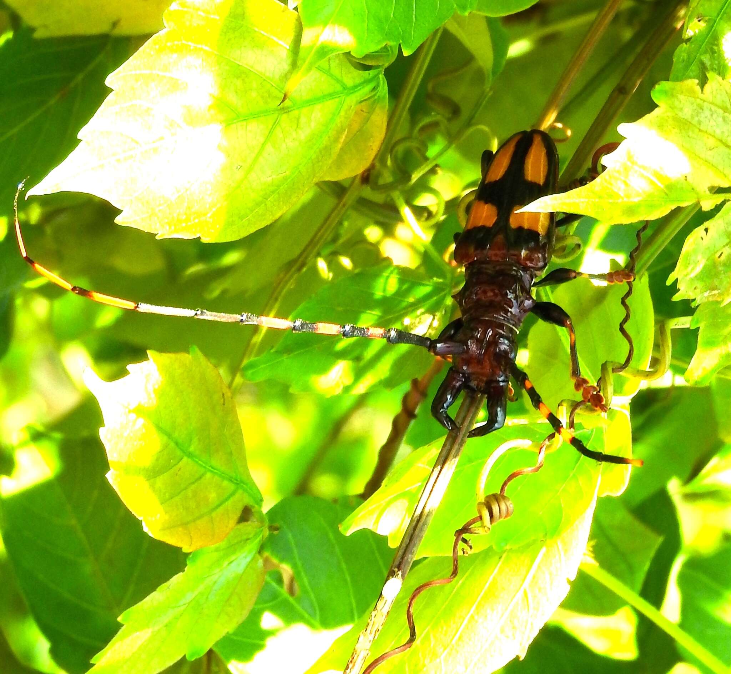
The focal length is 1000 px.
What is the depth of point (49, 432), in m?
0.156
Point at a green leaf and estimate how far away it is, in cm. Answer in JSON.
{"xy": [458, 500], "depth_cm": 10.0}
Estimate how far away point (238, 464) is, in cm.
11.3
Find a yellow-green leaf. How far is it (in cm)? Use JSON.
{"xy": [176, 448], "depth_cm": 10.5}
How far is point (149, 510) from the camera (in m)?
0.104
